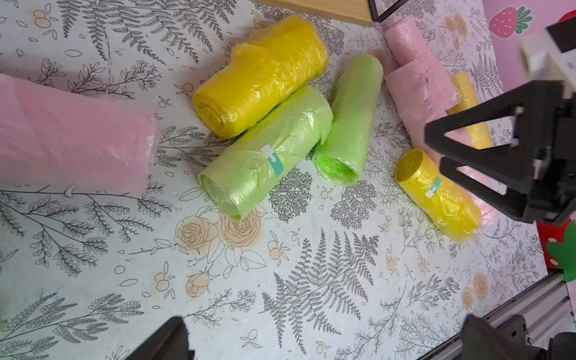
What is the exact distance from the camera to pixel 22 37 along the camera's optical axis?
0.248 metres

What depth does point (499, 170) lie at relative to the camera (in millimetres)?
181

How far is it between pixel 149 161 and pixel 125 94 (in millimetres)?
82

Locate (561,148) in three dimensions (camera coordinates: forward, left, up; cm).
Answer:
(16.3, -16.5, 1.7)

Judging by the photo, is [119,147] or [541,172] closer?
[541,172]

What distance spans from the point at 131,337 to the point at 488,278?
473 mm

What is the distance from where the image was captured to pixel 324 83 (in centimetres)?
36.7

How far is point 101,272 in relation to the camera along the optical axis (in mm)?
249

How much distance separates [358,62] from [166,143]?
0.228 m

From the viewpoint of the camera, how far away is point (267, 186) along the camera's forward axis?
0.894 ft

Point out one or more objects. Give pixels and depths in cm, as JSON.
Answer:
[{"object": "plain green roll", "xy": [349, 119], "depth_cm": 32.7}, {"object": "labelled yellow roll", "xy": [437, 193], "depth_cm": 37.0}, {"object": "labelled green roll", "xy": [268, 150], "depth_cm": 27.3}]

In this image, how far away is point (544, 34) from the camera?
0.206m

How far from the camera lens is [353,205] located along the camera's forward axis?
1.178ft

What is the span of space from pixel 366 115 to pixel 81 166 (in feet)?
0.836

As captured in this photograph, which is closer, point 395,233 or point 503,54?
point 395,233

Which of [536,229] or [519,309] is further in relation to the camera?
[536,229]

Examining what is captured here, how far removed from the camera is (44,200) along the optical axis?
0.791 feet

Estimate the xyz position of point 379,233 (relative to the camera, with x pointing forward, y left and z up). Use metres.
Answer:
(0.369, -0.112, -0.061)
